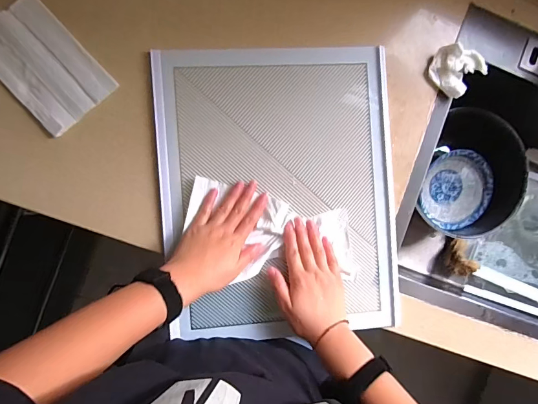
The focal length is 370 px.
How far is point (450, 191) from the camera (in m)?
0.70
